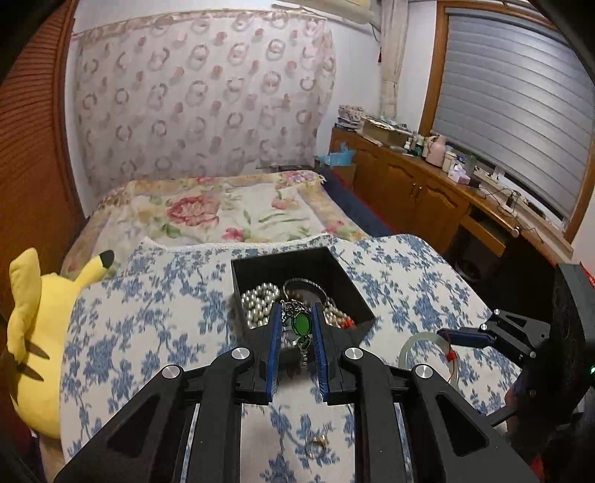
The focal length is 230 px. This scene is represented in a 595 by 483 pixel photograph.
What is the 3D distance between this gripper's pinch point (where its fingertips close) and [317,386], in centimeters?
13.6

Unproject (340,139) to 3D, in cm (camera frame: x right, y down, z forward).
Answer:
(41.3, -109.7, 198.3)

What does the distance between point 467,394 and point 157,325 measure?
414 mm

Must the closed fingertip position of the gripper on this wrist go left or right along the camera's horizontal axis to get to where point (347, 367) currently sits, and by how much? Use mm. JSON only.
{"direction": "right", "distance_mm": 19}

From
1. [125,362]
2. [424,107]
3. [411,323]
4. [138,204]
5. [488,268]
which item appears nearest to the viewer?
[125,362]

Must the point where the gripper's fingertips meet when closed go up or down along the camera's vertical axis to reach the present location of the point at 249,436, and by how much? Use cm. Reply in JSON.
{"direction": "down", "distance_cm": 13.8}

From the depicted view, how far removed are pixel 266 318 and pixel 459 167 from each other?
1.541m

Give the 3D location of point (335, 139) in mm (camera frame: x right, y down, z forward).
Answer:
(380, -1122, 2042)

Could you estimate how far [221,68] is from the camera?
1306mm

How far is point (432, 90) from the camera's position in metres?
1.307

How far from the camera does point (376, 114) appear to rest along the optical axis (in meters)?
1.874

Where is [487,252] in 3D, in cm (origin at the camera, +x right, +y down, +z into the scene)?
(119.7, -0.2, 107.2)

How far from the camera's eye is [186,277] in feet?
0.996

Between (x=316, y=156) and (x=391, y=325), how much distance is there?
6.644 feet

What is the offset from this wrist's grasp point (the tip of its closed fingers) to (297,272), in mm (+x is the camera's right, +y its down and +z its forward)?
(0, -8, 179)

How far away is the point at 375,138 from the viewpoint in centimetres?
161.1

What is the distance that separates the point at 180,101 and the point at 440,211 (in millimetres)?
2052

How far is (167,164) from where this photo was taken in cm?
162.0

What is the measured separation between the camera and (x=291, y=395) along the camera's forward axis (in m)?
0.202

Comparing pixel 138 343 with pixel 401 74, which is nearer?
pixel 138 343

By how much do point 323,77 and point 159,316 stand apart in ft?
7.280

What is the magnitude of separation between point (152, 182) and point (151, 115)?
809mm

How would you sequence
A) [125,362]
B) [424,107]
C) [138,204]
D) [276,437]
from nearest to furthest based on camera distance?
[276,437], [125,362], [138,204], [424,107]

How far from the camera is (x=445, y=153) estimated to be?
128.7 centimetres

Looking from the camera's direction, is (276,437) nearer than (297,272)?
Yes

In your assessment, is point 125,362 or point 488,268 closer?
point 125,362

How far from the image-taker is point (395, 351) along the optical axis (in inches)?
9.92
